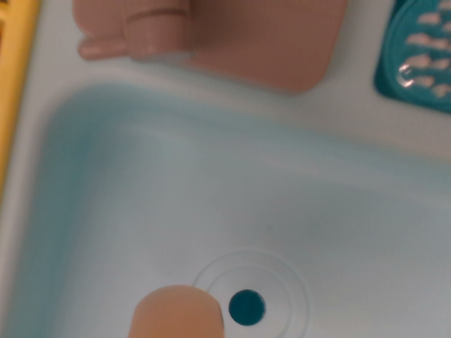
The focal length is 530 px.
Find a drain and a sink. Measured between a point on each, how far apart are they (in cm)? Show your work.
Drain: at (247, 307), depth ≈ 25.9 cm
Sink: at (70, 173), depth ≈ 23.0 cm
Offset across the image ≈ 10.3 cm
Depth offset = 25.9 - 23.0 = 2.9 cm
Total distance = √(offset across the image² + depth offset²) = √(10.3² + 2.9²) = 10.7 cm
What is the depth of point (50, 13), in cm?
18.2
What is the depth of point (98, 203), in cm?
25.3
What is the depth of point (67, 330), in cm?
26.0
